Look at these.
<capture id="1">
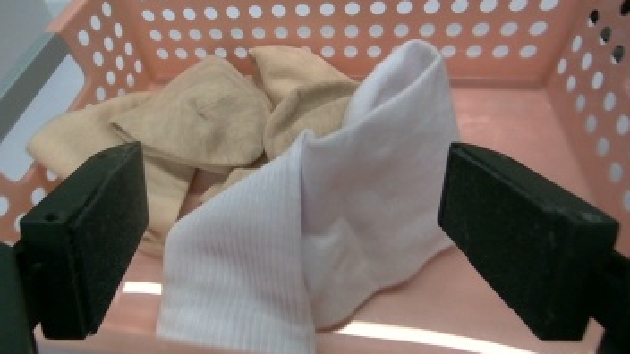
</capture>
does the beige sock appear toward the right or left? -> left
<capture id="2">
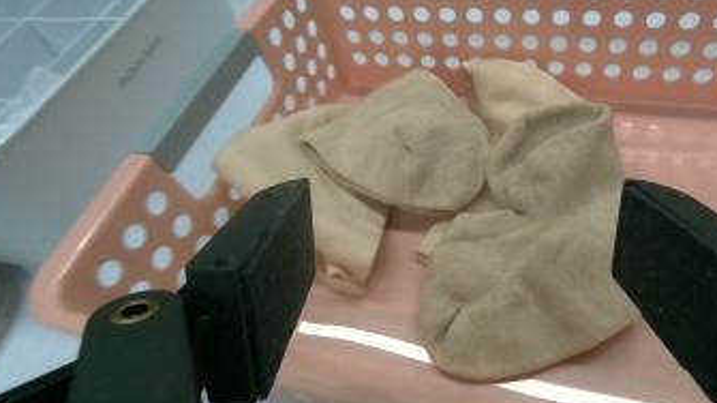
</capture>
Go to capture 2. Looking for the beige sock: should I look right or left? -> right
